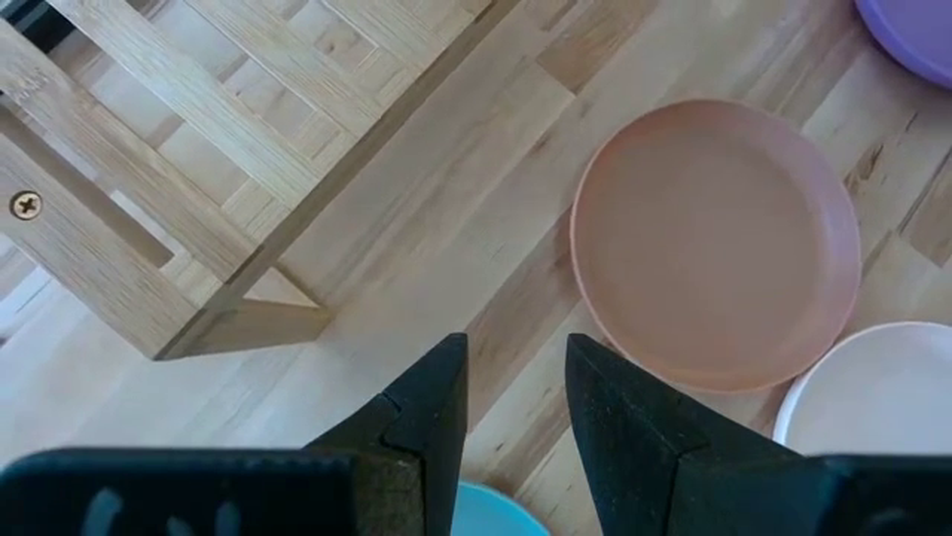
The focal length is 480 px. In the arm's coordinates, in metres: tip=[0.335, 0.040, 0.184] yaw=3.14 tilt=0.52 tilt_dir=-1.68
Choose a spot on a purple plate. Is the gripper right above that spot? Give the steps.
Purple plate: pixel (917, 45)
Going straight down, the gripper lands at: (478, 356)
Offset right in the image ≈ 0.316 m
Offset up in the image ≈ 0.219 m
Image right, in the arm's axes = (cos(yaw), sin(yaw)) = (cos(3.14), sin(3.14)) = (-1.000, 0.002)
Image up, in the arm's axes = (-sin(yaw), cos(yaw)) = (-0.002, -1.000)
Move = offset right × image right + offset up × image up = 0.316 × (-1.000, 0.002) + 0.219 × (-0.002, -1.000) = (-0.316, -0.218) m
Target = tip + move = (0.335, 0.040) + (-0.316, -0.218) = (0.019, -0.178) m
Distance to move = √((-0.316)² + (-0.218)²) = 0.384 m
Lined up (within 0.02 m)? 0.384 ≥ 0.02, so no
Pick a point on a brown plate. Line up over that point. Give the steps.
Brown plate: pixel (716, 233)
Going straight down, the gripper lands at: (478, 356)
Offset right in the image ≈ 0.160 m
Offset up in the image ≈ 0.080 m
Image right, in the arm's axes = (cos(yaw), sin(yaw)) = (cos(3.14), sin(3.14)) = (-1.000, 0.002)
Image up, in the arm's axes = (-sin(yaw), cos(yaw)) = (-0.002, -1.000)
Move = offset right × image right + offset up × image up = 0.160 × (-1.000, 0.002) + 0.080 × (-0.002, -1.000) = (-0.160, -0.080) m
Target = tip + move = (0.335, 0.040) + (-0.160, -0.080) = (0.175, -0.040) m
Distance to move = √((-0.160)² + (-0.080)²) = 0.179 m
Lined up before moving (within 0.02 m)? 0.179 ≥ 0.02, so no
